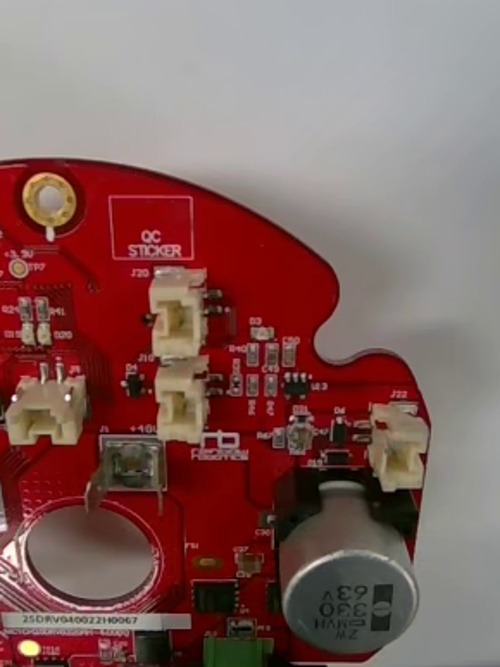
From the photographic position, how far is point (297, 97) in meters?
0.10

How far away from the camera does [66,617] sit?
0.334ft

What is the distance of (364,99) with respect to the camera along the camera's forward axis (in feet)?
0.32

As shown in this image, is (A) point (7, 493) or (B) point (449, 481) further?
(B) point (449, 481)

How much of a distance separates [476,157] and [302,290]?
0.04 metres

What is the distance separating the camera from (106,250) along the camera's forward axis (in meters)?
0.08

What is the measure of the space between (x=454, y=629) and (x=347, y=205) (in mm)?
85

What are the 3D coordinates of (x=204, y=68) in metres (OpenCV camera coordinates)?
(-0.006, -0.037, 0.096)

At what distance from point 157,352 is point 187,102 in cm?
3.8

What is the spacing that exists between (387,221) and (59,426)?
0.183 ft

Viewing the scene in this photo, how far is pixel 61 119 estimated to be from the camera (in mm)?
98

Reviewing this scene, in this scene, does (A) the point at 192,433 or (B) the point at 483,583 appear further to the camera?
(B) the point at 483,583

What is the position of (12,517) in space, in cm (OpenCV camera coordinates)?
(-3.4, 2.7, 9.6)

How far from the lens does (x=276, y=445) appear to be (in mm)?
93

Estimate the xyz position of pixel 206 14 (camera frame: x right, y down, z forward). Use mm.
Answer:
(-6, -43, 94)

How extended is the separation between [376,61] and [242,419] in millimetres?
53

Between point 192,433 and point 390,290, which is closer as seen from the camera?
point 192,433

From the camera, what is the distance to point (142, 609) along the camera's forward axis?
10.2cm

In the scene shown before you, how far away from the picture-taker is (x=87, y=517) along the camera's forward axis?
9.7 cm

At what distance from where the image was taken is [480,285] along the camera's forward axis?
0.347 ft

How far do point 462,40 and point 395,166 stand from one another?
0.02 meters
